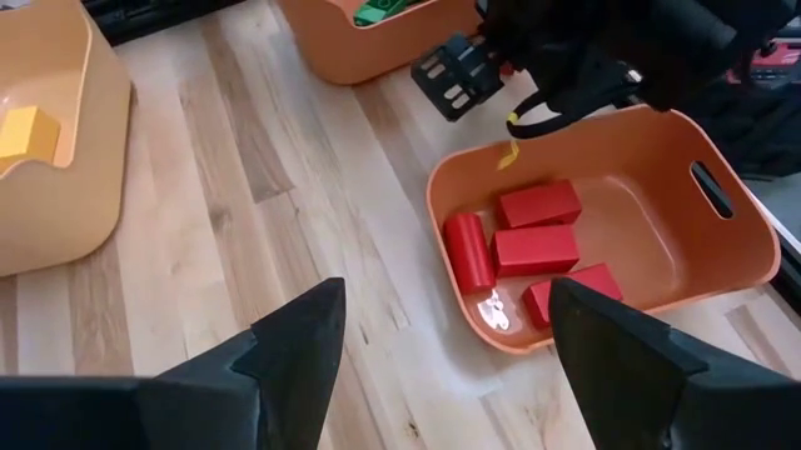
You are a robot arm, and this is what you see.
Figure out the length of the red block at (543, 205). That's around 6.5 centimetres.
